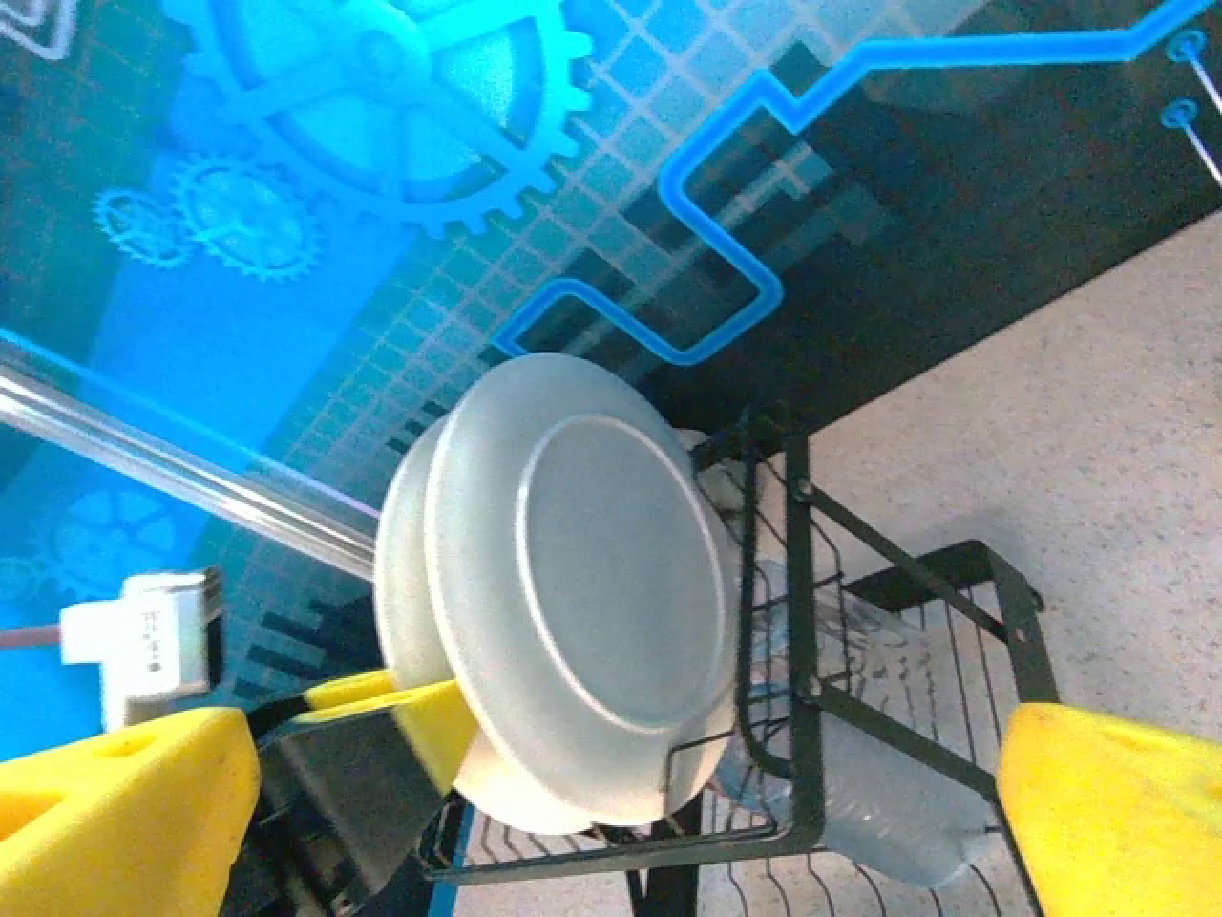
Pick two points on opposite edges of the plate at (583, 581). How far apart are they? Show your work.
Actual span ≈ 19.0 cm
Edge pixels: (551, 355), (610, 823)
Span in the image = √((610 − 551)² + (823 − 355)²) = 472 px
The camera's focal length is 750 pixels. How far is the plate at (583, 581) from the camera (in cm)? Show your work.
Depth = focal length × actual span / span in the image = 750 × 19.0 / 472 = 30.2 cm
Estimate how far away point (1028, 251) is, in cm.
55.0
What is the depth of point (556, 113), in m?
0.520
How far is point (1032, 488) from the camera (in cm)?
51.6
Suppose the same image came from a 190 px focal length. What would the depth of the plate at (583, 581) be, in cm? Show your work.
Depth = focal length × actual span / span in the image = 190 × 19.0 / 472 = 7.6 cm
